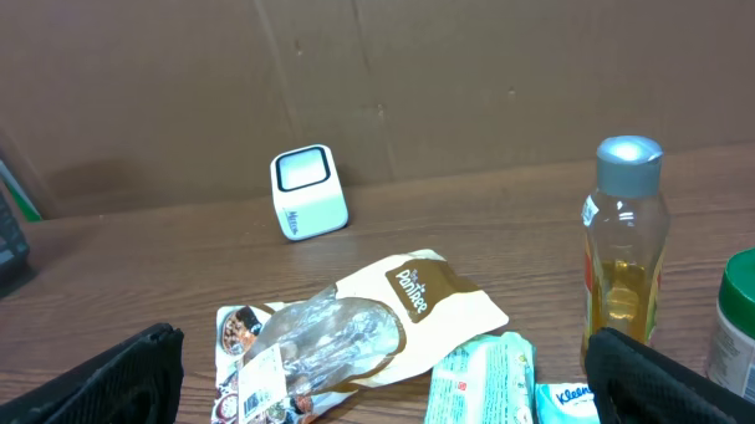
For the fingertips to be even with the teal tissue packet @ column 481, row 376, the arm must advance 120 millimeters.
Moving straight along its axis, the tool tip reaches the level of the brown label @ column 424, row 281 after 216 millimeters.
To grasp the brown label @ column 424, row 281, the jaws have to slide right.
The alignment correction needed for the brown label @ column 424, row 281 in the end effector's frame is 25 millimeters to the right and 139 millimeters down.
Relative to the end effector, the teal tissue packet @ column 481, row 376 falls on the right.
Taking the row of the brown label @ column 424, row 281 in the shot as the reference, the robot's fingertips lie below it.
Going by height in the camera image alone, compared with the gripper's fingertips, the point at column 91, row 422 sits lower.
